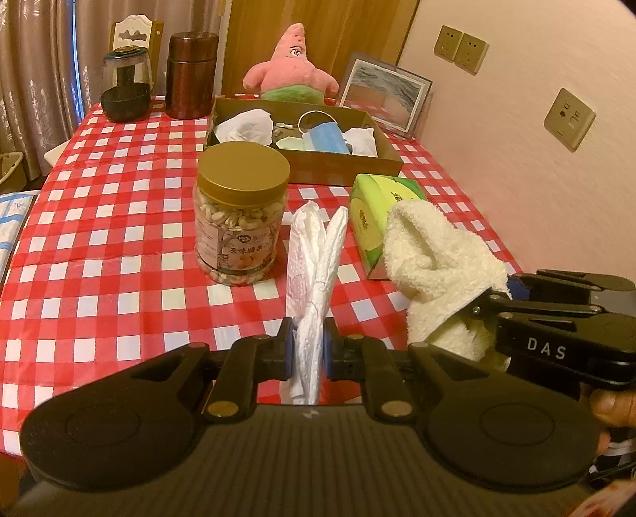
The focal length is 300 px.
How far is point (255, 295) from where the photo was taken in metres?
0.31

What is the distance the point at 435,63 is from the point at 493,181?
332mm

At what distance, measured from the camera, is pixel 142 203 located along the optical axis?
14.15 inches

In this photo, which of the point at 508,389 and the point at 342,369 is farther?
the point at 342,369

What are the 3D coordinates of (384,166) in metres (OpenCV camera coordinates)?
(0.118, -0.139, 0.451)

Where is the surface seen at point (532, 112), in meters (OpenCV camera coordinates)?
(0.391, -0.248, 0.368)

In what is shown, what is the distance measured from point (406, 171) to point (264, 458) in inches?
23.03

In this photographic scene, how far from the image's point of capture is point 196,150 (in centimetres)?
46.7

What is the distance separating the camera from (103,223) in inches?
12.59

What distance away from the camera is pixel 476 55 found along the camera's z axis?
0.45m

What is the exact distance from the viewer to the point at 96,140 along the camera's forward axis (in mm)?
431

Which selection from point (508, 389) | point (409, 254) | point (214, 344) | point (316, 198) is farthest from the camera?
point (316, 198)

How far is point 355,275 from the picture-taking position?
1.171ft

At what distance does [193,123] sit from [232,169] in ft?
1.24

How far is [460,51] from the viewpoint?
48.0 centimetres

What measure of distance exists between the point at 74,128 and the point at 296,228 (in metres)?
1.72

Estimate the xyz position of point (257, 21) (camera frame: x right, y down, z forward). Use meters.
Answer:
(-0.123, -0.537, 0.525)

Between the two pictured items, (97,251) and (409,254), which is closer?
(409,254)

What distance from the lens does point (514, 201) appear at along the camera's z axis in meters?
0.45

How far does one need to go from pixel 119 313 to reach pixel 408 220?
0.922 feet

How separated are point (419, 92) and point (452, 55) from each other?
12.7cm

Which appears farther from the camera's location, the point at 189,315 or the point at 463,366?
the point at 189,315

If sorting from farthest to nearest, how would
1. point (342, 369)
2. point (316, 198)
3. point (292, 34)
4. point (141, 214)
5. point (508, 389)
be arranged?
point (292, 34)
point (316, 198)
point (141, 214)
point (342, 369)
point (508, 389)
